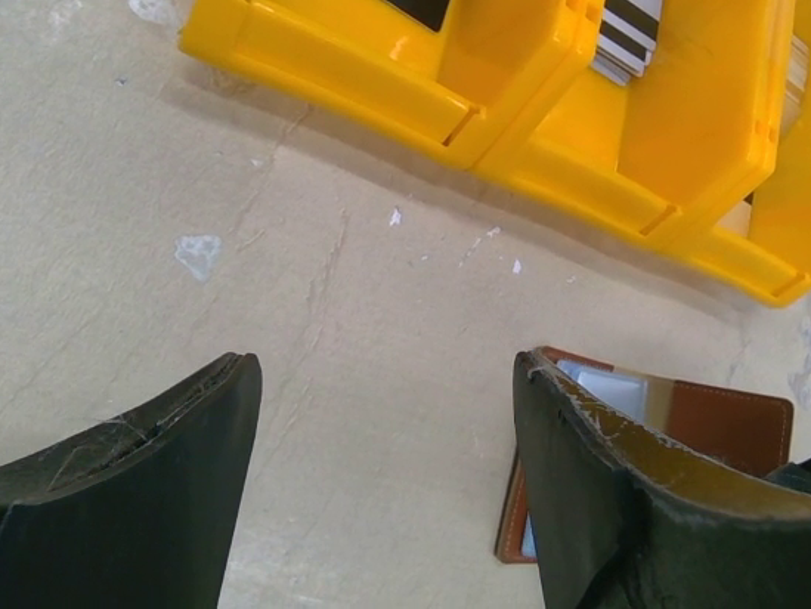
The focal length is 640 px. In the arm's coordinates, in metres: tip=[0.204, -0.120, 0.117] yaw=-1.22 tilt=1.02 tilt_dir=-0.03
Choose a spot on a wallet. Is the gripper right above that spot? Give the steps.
Wallet: pixel (727, 423)
Spot straight below the gripper: (245, 346)
Error right in the image: about 0.245 m
Error up in the image: about -0.045 m
Image right, in the arm's axes = (cos(yaw), sin(yaw)) = (cos(-1.22), sin(-1.22)) = (0.344, -0.939)
Image up, in the arm's axes = (-sin(yaw), cos(yaw)) = (0.939, 0.344)
Move = error right * image right + error up * image up = 0.245 * (0.344, -0.939) + (-0.045) * (0.939, 0.344) = (0.042, -0.246) m
Target = tip + move = (0.204, -0.120) + (0.042, -0.246) = (0.246, -0.366) m
Distance to move = sqrt(0.042^2 + (-0.246)^2) = 0.250 m
Lined up (within 0.02 m)? 0.250 >= 0.02, so no
